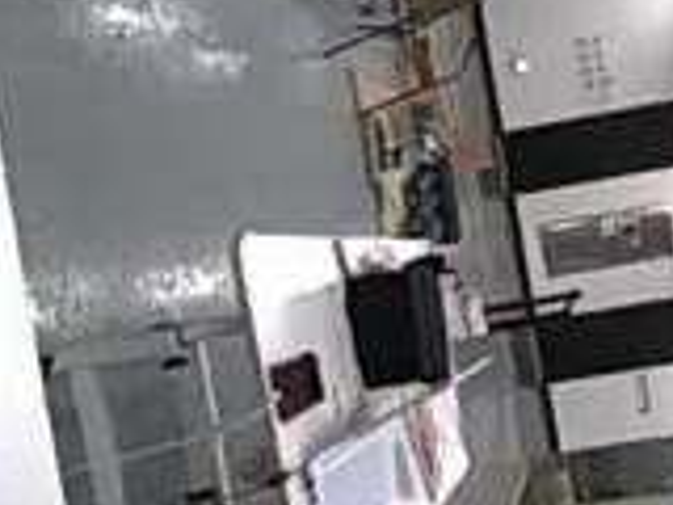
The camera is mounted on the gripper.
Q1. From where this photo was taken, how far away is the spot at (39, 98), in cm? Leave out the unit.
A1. 241.5

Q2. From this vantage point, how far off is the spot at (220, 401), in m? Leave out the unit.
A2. 2.583

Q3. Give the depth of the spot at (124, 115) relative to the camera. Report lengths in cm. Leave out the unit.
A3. 275.4

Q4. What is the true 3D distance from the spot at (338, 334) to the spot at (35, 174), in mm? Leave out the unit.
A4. 1067

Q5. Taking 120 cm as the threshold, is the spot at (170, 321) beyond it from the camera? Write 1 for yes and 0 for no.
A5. 1

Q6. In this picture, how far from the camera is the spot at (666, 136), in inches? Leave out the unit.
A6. 352.7

